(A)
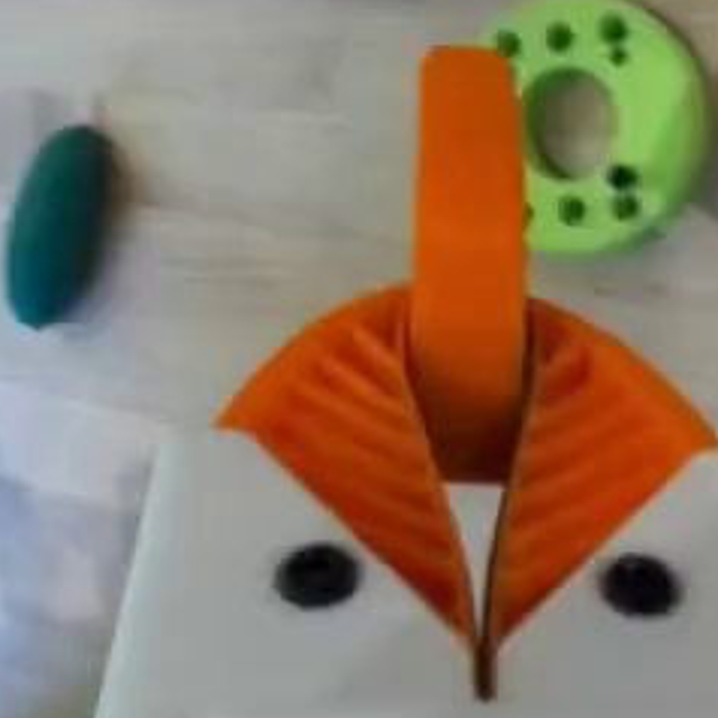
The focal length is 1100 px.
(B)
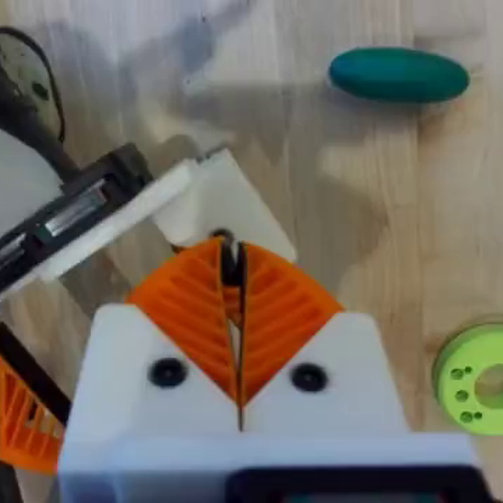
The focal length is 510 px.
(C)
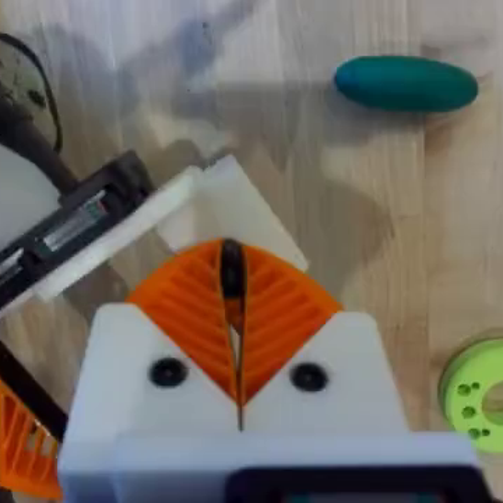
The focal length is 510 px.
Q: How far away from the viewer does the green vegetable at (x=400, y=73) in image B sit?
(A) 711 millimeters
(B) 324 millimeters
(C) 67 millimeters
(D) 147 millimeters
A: B
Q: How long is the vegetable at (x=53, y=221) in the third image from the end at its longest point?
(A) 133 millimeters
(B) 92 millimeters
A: B
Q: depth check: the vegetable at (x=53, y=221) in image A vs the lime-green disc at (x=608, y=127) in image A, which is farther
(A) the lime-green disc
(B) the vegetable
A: B
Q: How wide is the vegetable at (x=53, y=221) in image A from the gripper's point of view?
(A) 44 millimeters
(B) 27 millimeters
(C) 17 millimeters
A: A
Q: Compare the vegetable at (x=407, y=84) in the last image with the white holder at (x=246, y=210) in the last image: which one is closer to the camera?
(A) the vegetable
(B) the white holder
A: B
